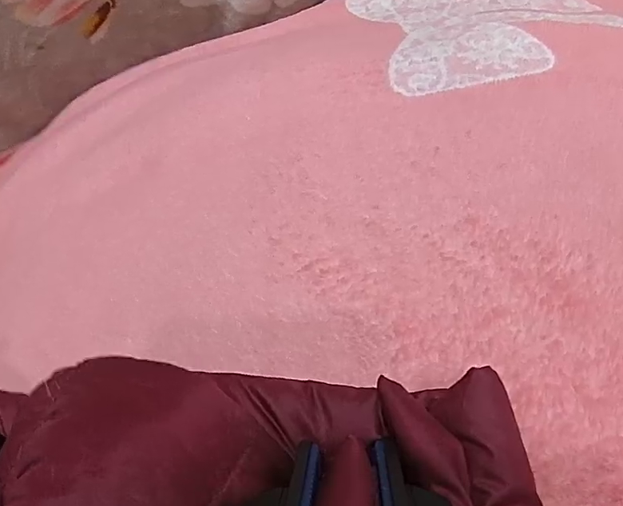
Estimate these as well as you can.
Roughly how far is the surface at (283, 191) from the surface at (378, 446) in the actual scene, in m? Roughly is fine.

0.16 m

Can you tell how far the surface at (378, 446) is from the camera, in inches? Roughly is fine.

4 in

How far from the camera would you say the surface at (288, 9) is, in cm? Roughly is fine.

50 cm

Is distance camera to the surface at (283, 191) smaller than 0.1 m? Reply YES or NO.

NO

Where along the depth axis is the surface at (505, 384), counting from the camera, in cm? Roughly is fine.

13 cm

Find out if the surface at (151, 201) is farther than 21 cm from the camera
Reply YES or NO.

YES

